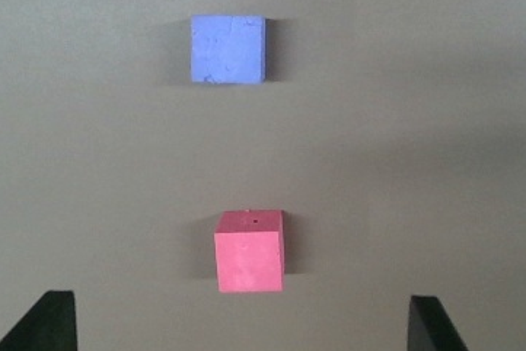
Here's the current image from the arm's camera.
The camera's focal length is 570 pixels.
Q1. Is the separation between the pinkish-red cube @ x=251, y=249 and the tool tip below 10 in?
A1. no

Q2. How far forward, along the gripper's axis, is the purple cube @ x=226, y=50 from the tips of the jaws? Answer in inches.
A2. 13.2 in

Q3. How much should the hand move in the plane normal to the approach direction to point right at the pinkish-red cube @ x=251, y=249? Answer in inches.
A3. left: 0.6 in, down: 3.7 in

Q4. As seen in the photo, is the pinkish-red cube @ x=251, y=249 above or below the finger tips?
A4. above

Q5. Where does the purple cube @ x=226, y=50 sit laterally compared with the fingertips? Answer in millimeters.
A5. left: 35 mm

